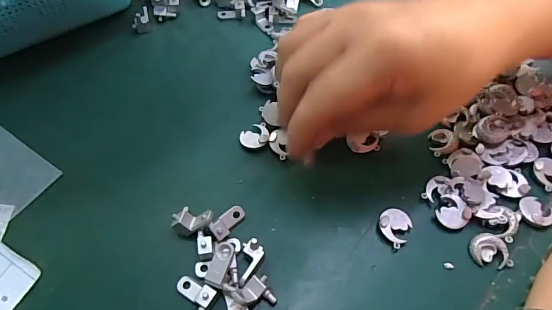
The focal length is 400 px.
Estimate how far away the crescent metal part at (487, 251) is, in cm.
22.5
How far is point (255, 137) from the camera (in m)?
0.263
